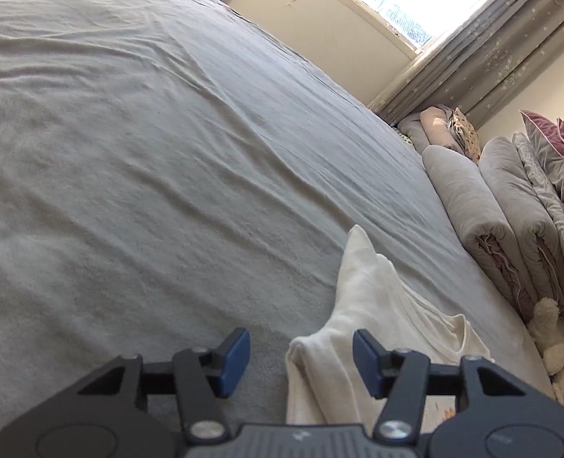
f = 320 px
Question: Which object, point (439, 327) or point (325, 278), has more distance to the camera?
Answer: point (439, 327)

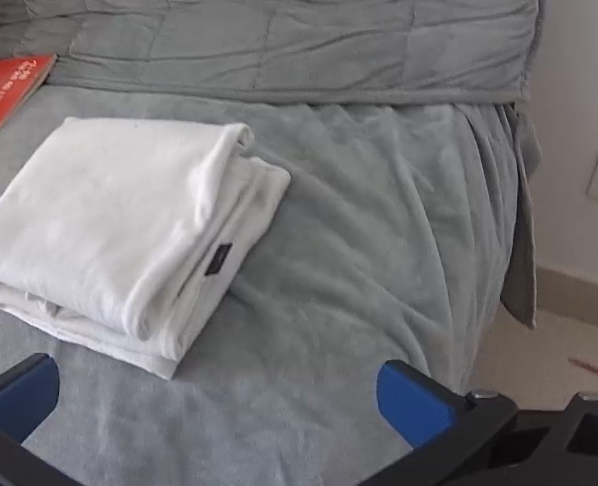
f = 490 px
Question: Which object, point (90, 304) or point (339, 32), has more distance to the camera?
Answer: point (339, 32)

